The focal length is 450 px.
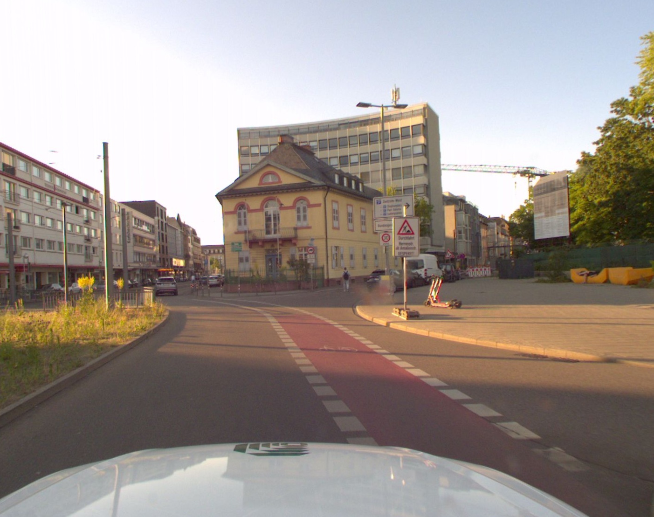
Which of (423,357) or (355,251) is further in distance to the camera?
(355,251)

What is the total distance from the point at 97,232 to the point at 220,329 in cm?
6560

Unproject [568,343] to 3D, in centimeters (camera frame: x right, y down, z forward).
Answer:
(479, 171, 989)

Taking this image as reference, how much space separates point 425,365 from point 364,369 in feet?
3.68

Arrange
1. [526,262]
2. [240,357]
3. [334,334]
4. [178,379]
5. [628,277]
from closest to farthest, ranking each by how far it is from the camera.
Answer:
[178,379], [240,357], [334,334], [628,277], [526,262]

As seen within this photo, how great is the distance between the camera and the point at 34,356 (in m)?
7.19

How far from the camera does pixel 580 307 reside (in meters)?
17.7

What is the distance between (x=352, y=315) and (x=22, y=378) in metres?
12.7

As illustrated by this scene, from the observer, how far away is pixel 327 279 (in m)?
40.7

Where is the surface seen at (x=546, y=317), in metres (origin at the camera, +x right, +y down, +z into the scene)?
(6.58, 1.80, 14.91)

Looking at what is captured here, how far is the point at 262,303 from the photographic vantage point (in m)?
24.4

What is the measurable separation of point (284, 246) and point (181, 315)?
2406cm

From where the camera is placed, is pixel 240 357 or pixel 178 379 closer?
pixel 178 379

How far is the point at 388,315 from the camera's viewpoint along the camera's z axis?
16.0 meters

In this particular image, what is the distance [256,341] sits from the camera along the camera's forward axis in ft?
35.6

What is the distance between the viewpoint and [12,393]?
5244mm

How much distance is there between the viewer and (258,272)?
41348mm

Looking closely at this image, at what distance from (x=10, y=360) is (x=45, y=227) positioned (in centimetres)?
5299

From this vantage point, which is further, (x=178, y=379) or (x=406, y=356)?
(x=406, y=356)

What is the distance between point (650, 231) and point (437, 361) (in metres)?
48.7

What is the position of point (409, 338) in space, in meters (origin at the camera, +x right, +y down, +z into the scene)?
(1.97, 1.97, 11.56)

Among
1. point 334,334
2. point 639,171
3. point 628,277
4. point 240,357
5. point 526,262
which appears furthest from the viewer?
point 639,171

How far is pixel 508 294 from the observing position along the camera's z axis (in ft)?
87.2
